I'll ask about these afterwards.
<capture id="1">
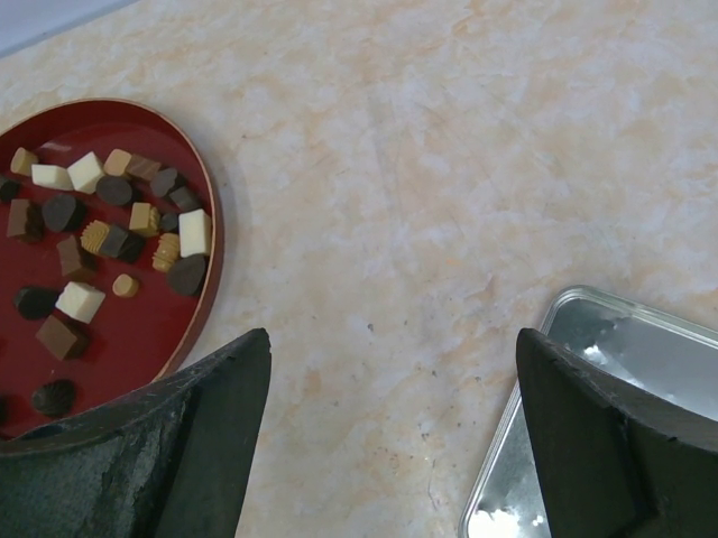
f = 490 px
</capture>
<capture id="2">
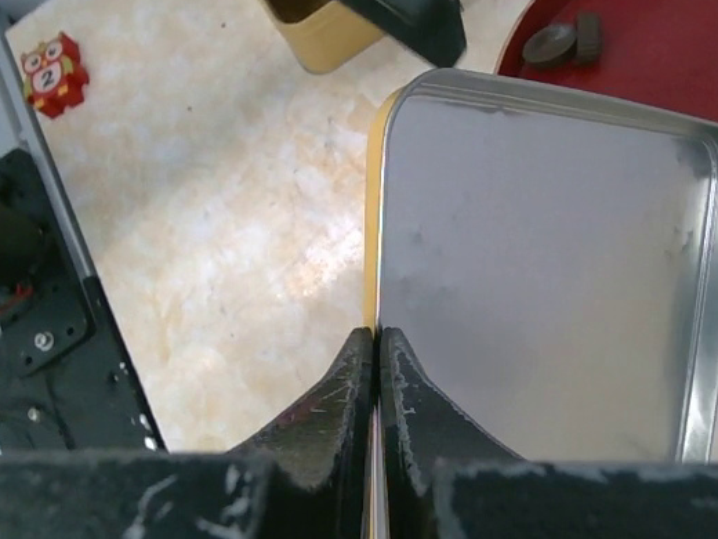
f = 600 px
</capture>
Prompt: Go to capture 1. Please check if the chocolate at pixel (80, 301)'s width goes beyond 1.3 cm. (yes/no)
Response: Yes.

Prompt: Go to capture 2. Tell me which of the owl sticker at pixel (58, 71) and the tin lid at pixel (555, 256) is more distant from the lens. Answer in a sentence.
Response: Depth comparison of the owl sticker at pixel (58, 71) and the tin lid at pixel (555, 256): the farther is the owl sticker.

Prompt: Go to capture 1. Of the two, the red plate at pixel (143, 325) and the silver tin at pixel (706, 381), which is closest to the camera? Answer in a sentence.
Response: The nearer to the camera, of the red plate at pixel (143, 325) and the silver tin at pixel (706, 381), is the silver tin.

